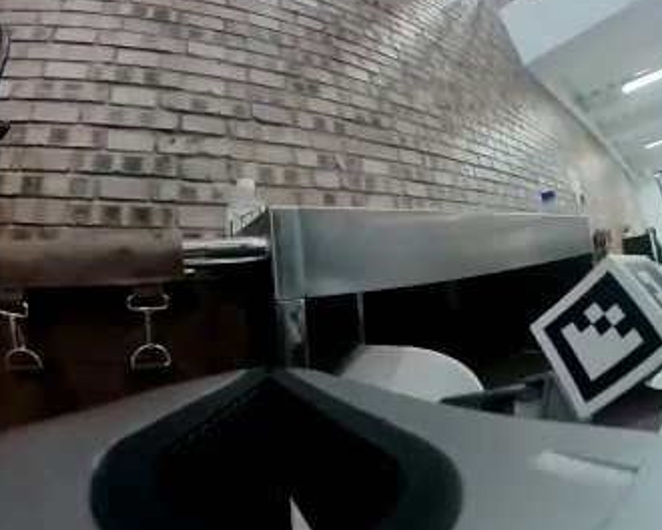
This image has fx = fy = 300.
Check which of the spot at <125, 65> and the spot at <25, 259> is farther from the camera.
A: the spot at <25, 259>
B: the spot at <125, 65>
Answer: B
From where this photo was taken, how far away is the spot at <510, 57>?
A: 201.5 cm
B: 396.7 cm
Answer: A
Estimate the depth separation of the spot at <488, 113> relative to the spot at <303, 314>.
A: 32.8 cm
B: 64.9 cm
C: 254.7 cm
D: 128.6 cm
Answer: D
How far does the spot at <141, 292> lie from the point of view of this shot?
A: 12.4 cm
B: 19.4 cm
Answer: B
Measure the spot at <303, 314> to the spot at <488, 113>, straight line.
A: 180.8 cm
B: 102.5 cm
Answer: A
